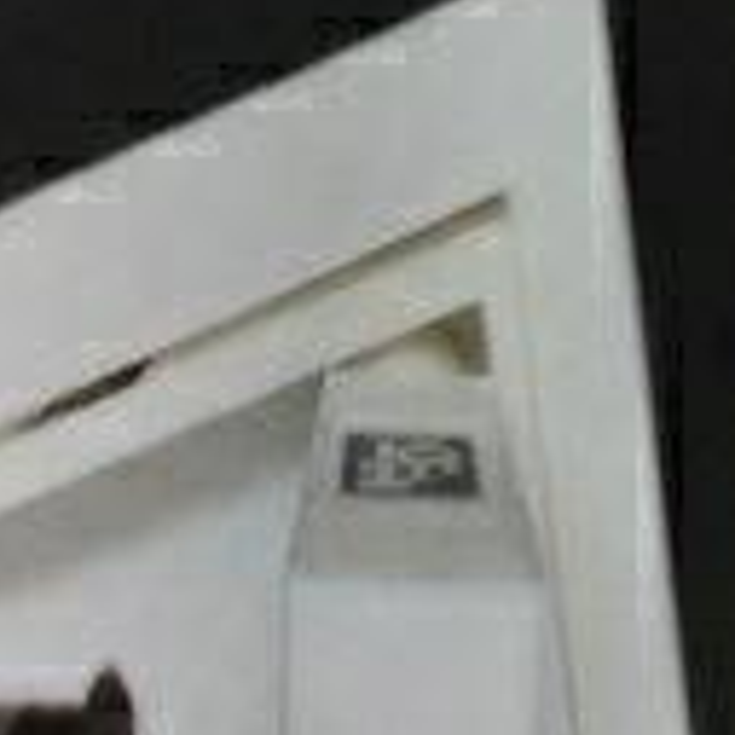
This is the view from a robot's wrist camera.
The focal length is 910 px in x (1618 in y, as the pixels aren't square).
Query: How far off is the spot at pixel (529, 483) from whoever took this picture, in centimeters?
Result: 16.4
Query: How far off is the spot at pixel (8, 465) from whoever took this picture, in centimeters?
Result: 17.0
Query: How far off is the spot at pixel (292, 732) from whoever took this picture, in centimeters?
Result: 10.7
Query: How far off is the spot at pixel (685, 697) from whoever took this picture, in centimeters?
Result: 19.7
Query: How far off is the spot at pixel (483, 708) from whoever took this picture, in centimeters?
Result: 10.6
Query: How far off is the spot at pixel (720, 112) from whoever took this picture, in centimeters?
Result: 18.2
